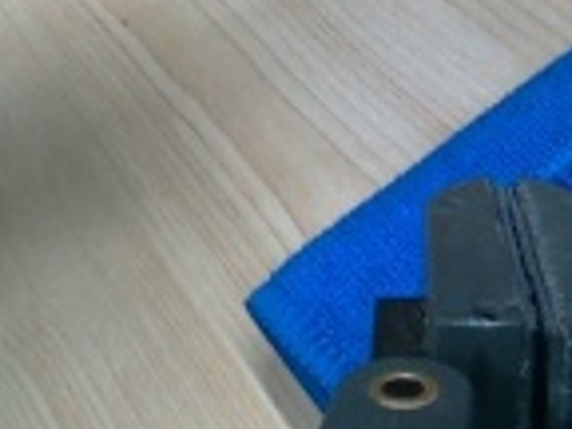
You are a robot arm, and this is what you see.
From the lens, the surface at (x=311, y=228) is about 7.7 in away.
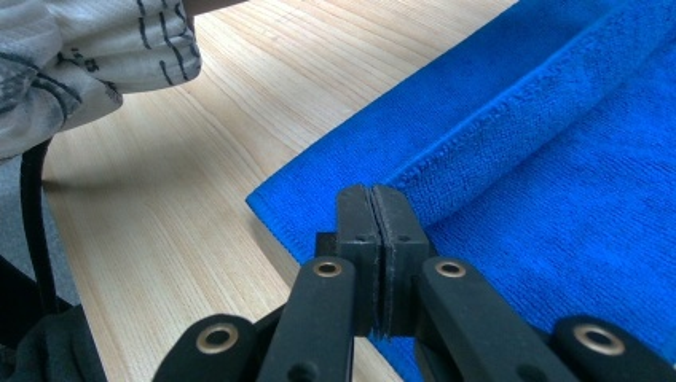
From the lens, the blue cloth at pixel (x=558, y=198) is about 6.3 in away.
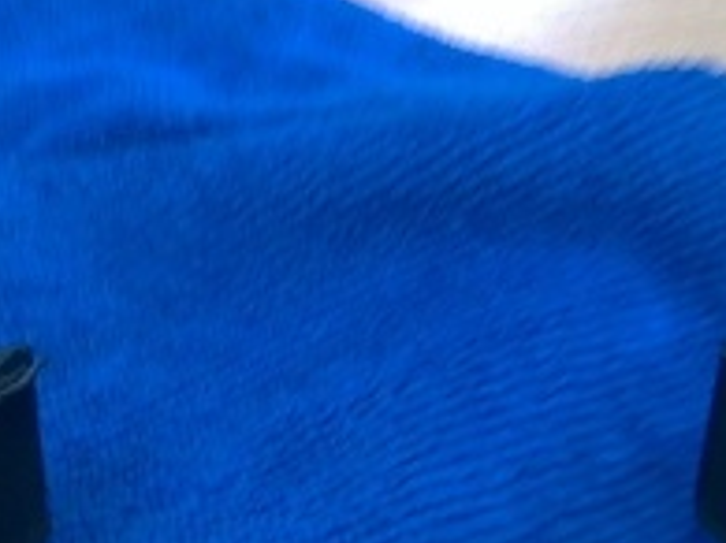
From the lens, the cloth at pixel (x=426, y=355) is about 4.7 in away.
